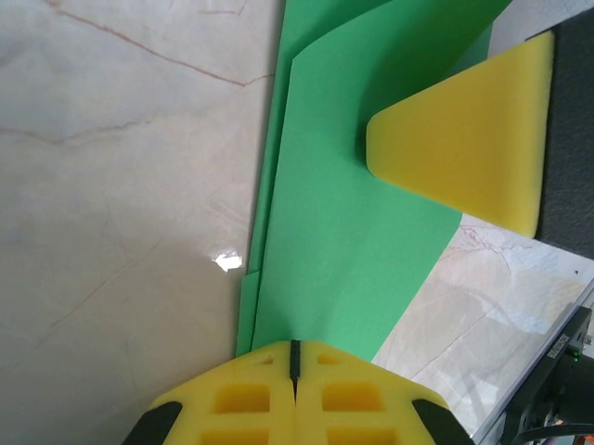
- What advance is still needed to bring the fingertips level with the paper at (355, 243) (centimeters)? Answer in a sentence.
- In the pointing direction, the distance still to close between the jaws and the paper at (355, 243) is 2.0 centimeters.
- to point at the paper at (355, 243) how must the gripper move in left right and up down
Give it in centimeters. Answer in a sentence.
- In the plane at right angles to the fingers, the tool must move to align with the paper at (355, 243) by 1.7 centimeters to the right and 2.3 centimeters up.
